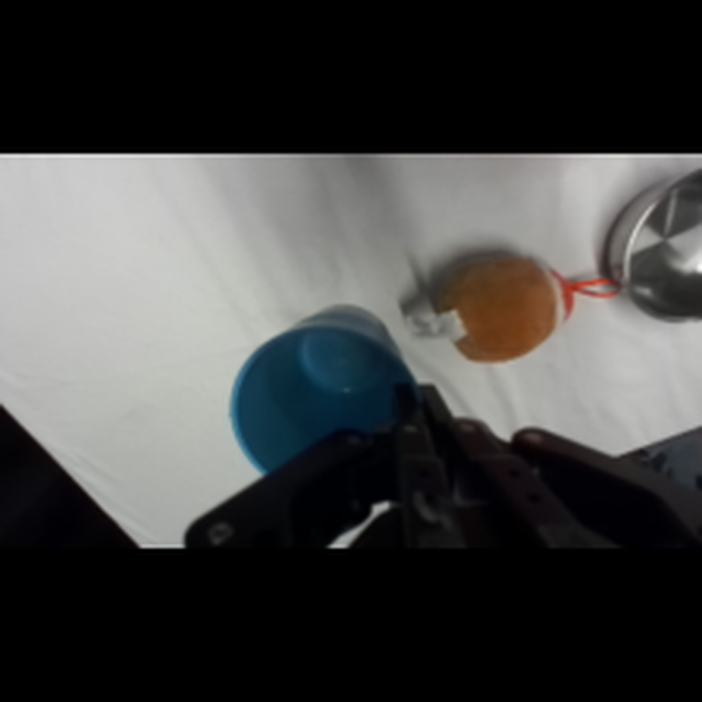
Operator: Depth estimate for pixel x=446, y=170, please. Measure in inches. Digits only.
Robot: 13.7
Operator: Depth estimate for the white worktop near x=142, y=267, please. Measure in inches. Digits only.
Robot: 15.4
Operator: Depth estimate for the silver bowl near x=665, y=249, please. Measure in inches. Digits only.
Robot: 13.6
